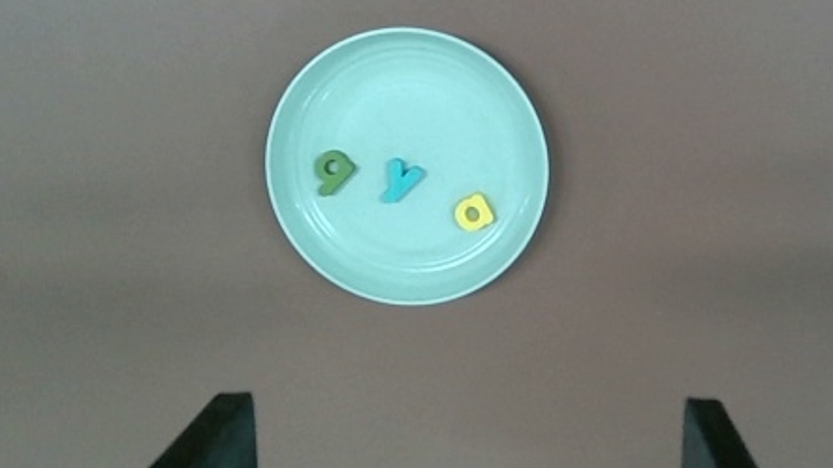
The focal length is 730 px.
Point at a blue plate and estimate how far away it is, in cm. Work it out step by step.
Position in the image: (412, 94)
Edges: (266, 166), (548, 166)
Size in pixels = 548 - 266 = 282 px
Actual size ≈ 19.9 cm
Depth = focal length × actual size / size in pixels = 730 × 19.9 / 282 = 51.5 cm
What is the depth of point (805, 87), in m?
0.511
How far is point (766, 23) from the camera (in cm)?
50.4
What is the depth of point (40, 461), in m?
0.591
